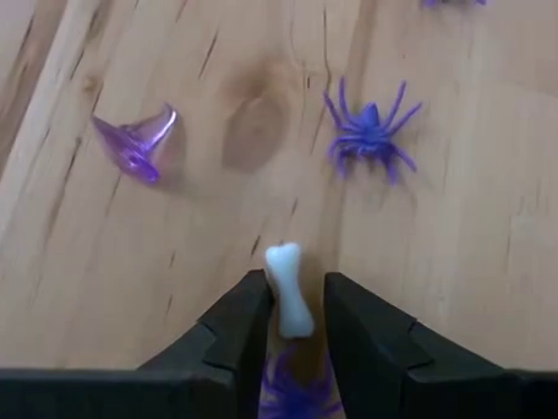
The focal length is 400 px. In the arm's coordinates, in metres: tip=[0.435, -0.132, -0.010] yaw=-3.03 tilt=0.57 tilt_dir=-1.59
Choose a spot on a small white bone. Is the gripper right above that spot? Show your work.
Small white bone: pixel (283, 256)
Going straight down, the gripper lands at: (299, 292)
Gap right in the picture ≈ -0.005 m
Gap up in the picture ≈ 0.010 m
Picture right, in the arm's axes = (cos(yaw), sin(yaw)) = (cos(-3.03), sin(-3.03)) = (-0.994, -0.111)
Picture up, in the arm's axes = (-sin(yaw), cos(yaw)) = (0.111, -0.994)
Move = gap right × picture right + gap up × picture up = -0.005 × (-0.994, -0.111) + 0.010 × (0.111, -0.994) = (0.006, -0.009) m
Goal = tip + move = (0.435, -0.132) + (0.006, -0.009) = (0.441, -0.141) m
Length of the move = √(0.006² + (-0.009)²) = 0.011 m
Lined up (within 0.02 m)? 0.011 < 0.02, so yes
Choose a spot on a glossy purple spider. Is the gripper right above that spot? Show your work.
Glossy purple spider: pixel (365, 141)
Going straight down, the gripper lands at: (299, 292)
Gap right in the picture ≈ 0.020 m
Gap up in the picture ≈ 0.044 m
Picture right, in the arm's axes = (cos(yaw), sin(yaw)) = (cos(-3.03), sin(-3.03)) = (-0.994, -0.111)
Picture up, in the arm's axes = (-sin(yaw), cos(yaw)) = (0.111, -0.994)
Move = gap right × picture right + gap up × picture up = 0.020 × (-0.994, -0.111) + 0.044 × (0.111, -0.994) = (-0.015, -0.046) m
Goal = tip + move = (0.435, -0.132) + (-0.015, -0.046) = (0.420, -0.178) m
Length of the move = √((-0.015)² + (-0.046)²) = 0.048 m
Lined up (within 0.02 m)? 0.048 ≥ 0.02, so no
